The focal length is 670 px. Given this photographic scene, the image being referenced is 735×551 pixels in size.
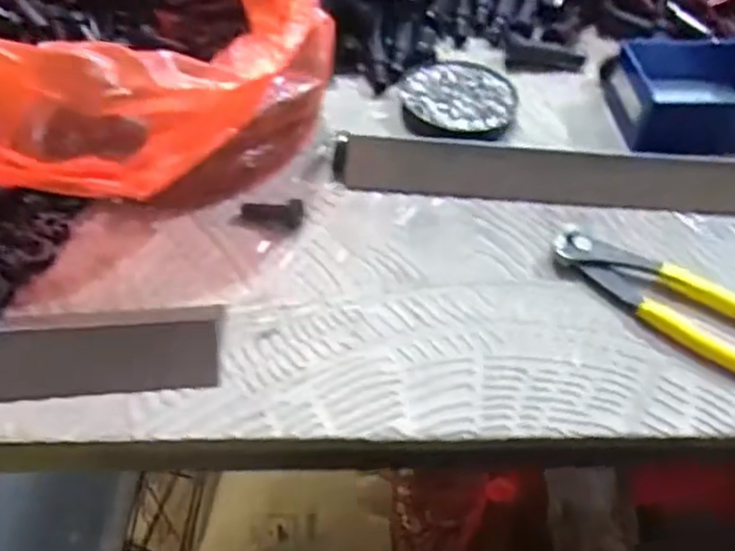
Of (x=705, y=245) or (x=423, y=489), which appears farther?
(x=423, y=489)

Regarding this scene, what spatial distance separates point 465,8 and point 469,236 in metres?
0.26

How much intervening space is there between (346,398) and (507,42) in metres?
0.36

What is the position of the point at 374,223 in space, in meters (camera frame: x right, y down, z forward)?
(0.005, -0.034, 0.432)

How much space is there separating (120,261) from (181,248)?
0.116ft

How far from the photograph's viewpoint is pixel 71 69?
32.5 centimetres

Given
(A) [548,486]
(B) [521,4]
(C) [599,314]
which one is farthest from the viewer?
(A) [548,486]

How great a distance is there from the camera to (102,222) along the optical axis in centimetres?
42.4

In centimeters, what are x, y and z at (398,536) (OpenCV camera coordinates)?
(4.5, 37.6, 97.2)

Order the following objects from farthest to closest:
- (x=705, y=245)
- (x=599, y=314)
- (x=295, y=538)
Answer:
(x=295, y=538) > (x=705, y=245) > (x=599, y=314)

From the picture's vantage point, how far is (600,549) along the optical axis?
3.077 feet

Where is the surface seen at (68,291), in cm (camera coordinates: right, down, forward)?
(-16.8, 0.9, 38.8)

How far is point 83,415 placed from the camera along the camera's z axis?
34.0cm

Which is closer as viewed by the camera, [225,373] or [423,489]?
[225,373]

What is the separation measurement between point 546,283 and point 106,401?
9.97 inches

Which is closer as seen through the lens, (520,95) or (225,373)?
(225,373)

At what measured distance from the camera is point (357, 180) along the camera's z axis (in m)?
0.45

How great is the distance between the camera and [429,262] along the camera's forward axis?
1.350 ft

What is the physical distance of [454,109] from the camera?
501 millimetres

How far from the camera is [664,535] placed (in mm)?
1075

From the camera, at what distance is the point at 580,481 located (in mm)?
1055

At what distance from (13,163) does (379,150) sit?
21.4cm

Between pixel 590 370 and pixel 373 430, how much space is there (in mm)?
125
